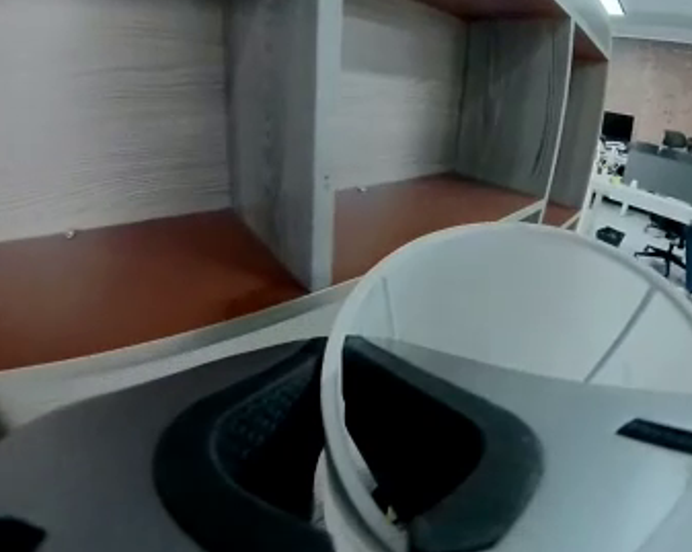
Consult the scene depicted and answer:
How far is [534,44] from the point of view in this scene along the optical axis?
25.4cm

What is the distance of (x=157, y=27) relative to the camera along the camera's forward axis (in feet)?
0.461

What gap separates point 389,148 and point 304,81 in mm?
221

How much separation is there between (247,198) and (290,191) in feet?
0.222

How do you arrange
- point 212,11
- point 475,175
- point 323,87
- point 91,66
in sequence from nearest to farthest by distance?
point 323,87
point 91,66
point 212,11
point 475,175

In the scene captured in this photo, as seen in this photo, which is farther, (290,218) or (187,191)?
(187,191)

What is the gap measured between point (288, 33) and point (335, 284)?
127mm

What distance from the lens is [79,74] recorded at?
0.129 meters

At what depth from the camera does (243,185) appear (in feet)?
0.668

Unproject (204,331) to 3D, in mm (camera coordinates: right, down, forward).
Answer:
(-60, 26, 130)

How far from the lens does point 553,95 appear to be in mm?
267

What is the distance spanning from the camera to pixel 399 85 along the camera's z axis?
28.1cm

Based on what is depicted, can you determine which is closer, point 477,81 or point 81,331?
point 81,331

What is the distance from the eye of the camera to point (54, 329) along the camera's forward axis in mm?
108

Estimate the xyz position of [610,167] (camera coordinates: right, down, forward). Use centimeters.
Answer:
(210.4, -72.0, 192.9)

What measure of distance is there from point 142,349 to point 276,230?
9.3 cm

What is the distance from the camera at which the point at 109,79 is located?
0.142 m
